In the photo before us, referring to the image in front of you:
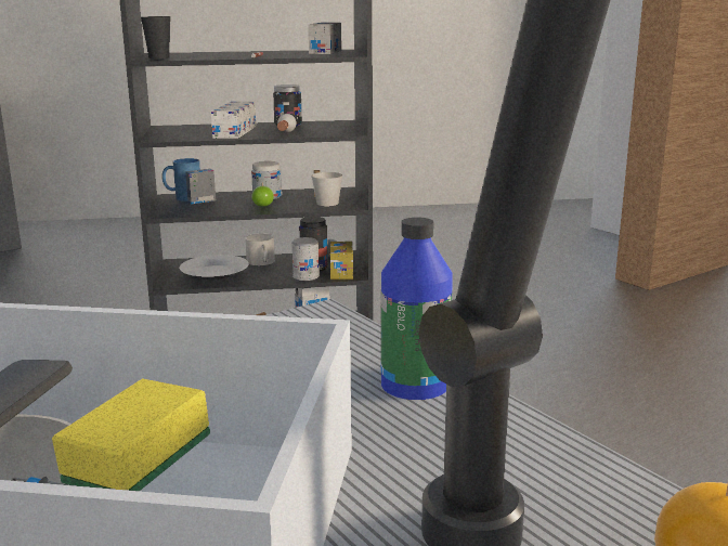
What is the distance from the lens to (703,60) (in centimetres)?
268.0

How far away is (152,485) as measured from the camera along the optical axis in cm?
64.8

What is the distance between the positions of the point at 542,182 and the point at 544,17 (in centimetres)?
9.0

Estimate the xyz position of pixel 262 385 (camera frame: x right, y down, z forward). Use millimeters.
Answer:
(-84, 93, 684)

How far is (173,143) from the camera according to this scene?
2.134 m

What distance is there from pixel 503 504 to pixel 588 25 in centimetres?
32.3

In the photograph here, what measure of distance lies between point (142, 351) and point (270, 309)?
2027 millimetres

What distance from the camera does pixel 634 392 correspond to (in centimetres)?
214.3

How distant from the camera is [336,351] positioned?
0.606 metres

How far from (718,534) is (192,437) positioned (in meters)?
0.346

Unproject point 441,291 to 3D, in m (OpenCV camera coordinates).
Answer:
(0.071, 0.018, 0.759)

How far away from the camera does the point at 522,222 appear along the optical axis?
475 mm

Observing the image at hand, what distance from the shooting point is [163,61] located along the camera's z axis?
206.4cm

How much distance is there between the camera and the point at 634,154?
2793 millimetres

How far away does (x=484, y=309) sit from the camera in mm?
507

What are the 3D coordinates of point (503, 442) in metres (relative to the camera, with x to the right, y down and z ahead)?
(0.093, 0.114, 0.553)
